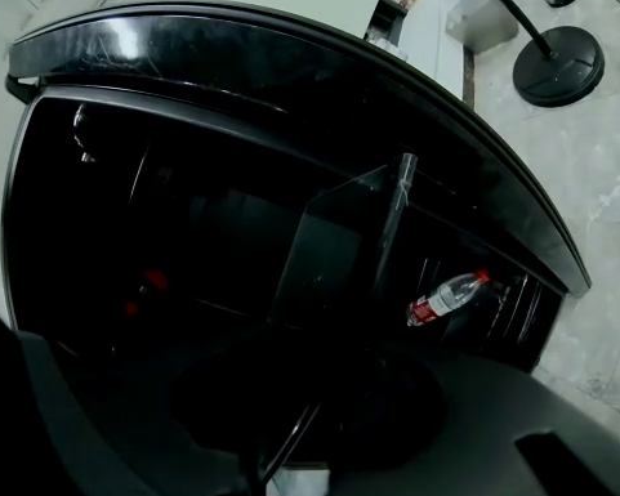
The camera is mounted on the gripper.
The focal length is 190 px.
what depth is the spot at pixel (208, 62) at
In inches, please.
Approx. 2.6 in
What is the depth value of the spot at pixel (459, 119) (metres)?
Approx. 0.075 m
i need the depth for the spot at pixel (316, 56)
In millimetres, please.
Approx. 64 mm
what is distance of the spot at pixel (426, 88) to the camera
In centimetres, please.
Approx. 6.8 cm
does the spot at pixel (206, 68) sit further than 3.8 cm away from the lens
Yes
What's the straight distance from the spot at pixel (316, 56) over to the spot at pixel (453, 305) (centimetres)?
Approx. 49.4 cm
